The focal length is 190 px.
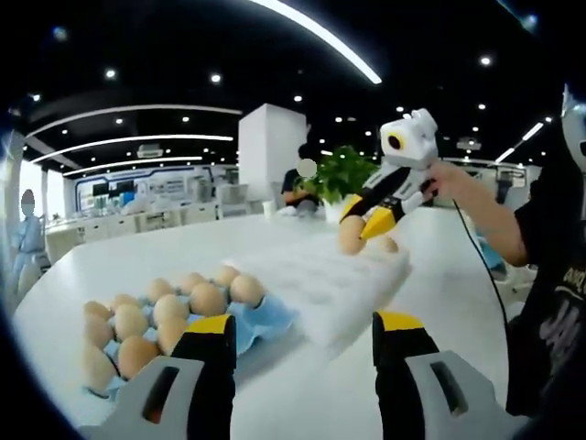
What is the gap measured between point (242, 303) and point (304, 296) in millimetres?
72

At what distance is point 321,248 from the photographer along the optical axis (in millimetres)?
403

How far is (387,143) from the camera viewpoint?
24.0cm

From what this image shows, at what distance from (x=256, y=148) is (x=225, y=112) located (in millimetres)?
1311

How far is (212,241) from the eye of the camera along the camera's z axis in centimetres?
58.6

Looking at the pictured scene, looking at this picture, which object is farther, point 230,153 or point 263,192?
point 230,153

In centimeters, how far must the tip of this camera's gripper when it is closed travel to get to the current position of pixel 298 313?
7.3

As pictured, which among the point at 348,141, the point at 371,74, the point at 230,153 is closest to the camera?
the point at 371,74

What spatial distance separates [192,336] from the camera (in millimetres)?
72

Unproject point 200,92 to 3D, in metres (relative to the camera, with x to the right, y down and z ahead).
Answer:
(-1.859, -2.474, 2.661)

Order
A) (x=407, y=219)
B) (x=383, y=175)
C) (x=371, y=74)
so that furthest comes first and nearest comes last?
(x=371, y=74), (x=407, y=219), (x=383, y=175)

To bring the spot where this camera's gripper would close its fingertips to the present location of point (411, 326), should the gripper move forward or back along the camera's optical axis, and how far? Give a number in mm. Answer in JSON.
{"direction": "back", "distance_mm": 48}

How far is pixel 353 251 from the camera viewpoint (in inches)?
9.37

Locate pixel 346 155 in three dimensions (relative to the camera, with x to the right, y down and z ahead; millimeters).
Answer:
(197, -289, 762)

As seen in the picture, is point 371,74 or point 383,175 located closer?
point 383,175

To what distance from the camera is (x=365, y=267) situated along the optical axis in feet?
0.970

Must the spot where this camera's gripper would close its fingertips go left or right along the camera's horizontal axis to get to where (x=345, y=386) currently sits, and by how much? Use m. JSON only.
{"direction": "right", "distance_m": 0.041}

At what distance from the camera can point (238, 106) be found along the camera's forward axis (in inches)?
137.04

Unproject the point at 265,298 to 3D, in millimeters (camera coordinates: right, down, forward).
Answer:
(-40, 87, 216)

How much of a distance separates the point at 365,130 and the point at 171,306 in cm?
542.5

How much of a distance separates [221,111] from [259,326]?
455.9cm

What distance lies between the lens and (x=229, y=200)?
2.933 metres

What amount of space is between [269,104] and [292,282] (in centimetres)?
388.2

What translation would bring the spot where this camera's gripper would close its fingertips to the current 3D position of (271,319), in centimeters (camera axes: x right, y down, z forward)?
(-2.6, 4.7, 5.8)

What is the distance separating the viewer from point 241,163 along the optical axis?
12.845ft

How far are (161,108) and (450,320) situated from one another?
4.690 m

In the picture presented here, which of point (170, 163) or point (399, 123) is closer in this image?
point (399, 123)
